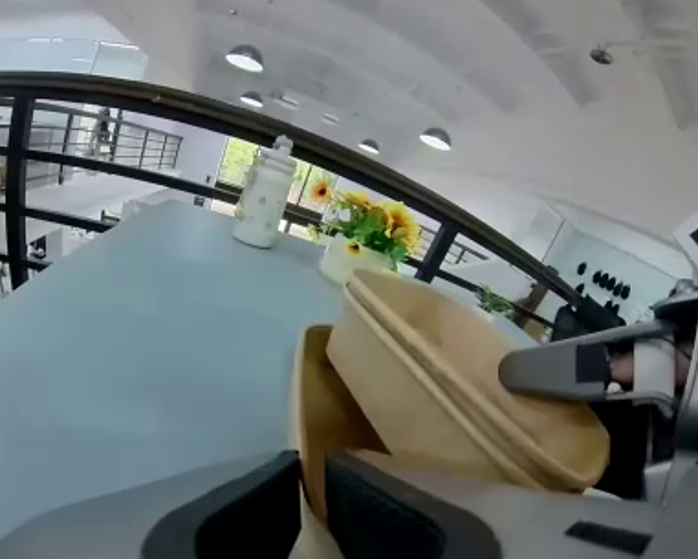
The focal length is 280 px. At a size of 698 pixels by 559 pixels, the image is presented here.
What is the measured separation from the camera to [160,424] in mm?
119

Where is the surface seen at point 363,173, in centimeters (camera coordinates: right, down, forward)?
(4.5, -30.5, 79.2)

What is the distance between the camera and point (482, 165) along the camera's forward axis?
15.707 feet

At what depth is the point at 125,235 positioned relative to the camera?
0.31 metres

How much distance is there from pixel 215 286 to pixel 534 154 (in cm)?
522.9

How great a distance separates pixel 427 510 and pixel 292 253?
1.671 feet

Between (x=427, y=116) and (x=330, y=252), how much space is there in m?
5.64

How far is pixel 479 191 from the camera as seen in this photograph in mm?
5033

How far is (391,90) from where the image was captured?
4.75 metres

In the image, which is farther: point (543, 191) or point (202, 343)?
point (543, 191)

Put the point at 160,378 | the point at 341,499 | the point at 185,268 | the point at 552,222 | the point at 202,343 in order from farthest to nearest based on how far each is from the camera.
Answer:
the point at 552,222, the point at 185,268, the point at 202,343, the point at 160,378, the point at 341,499

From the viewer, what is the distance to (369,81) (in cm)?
468.4

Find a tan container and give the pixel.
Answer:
(316, 409)

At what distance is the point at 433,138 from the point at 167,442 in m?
4.92

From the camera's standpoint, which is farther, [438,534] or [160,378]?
[160,378]

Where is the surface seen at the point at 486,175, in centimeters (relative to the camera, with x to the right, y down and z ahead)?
(246.7, -190.0, 478.8)

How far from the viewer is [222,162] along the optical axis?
537.8cm

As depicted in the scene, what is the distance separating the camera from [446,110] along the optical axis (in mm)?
4710
